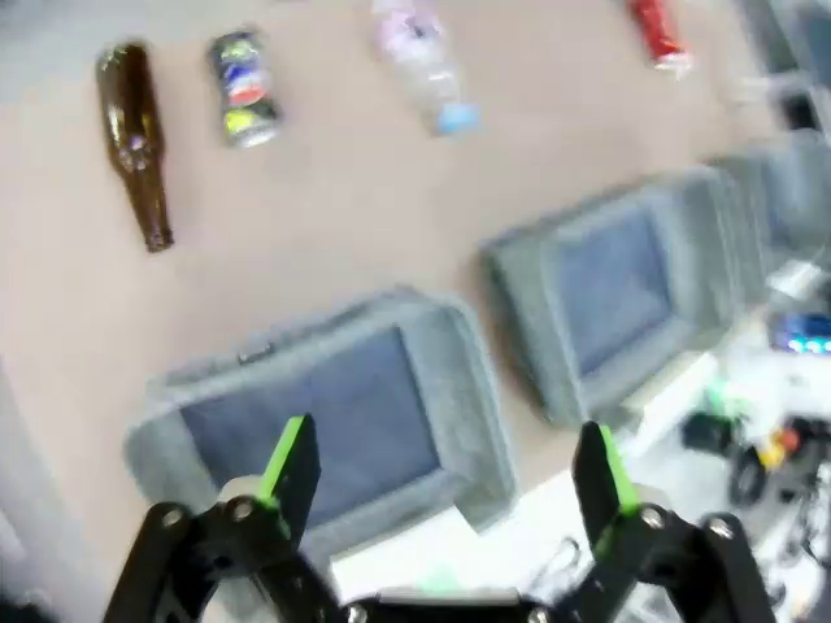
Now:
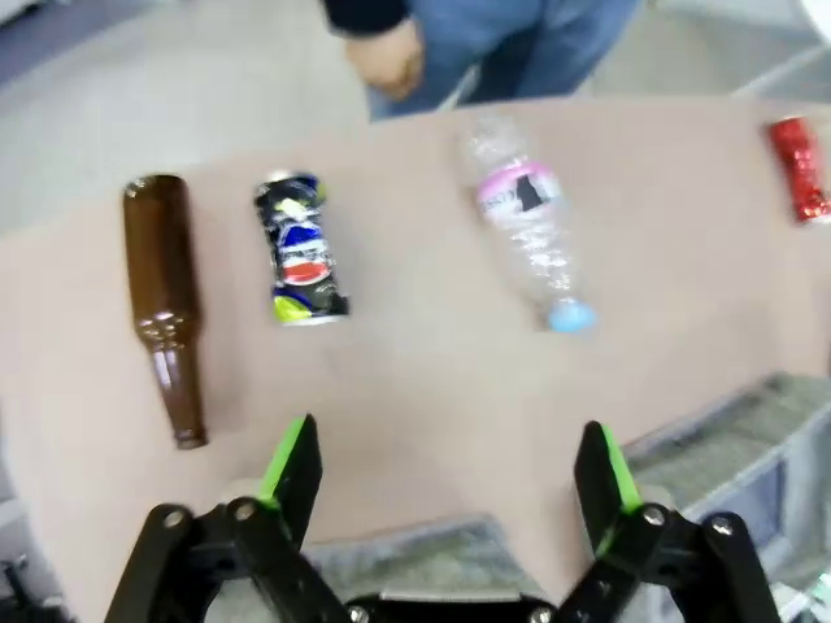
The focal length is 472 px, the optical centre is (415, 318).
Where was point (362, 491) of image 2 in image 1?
[303, 273]
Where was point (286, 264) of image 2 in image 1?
[231, 93]
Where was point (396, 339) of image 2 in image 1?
[315, 151]
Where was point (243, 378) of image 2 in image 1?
[197, 197]
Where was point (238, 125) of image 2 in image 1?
hidden
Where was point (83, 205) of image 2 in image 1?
[53, 96]
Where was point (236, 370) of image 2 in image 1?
[192, 192]
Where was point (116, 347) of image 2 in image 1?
[88, 196]
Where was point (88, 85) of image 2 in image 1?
out of view
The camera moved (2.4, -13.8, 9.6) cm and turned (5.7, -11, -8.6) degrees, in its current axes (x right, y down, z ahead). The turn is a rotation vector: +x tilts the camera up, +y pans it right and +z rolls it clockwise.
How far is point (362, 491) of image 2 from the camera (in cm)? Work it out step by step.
Match in image 1: (303, 273)
Lens distortion: too large to triangulate
Estimated depth ≈ 34.1 cm
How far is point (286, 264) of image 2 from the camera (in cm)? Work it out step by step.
Match in image 1: (231, 93)
Lens distortion: too large to triangulate
Estimated depth ≈ 30.6 cm
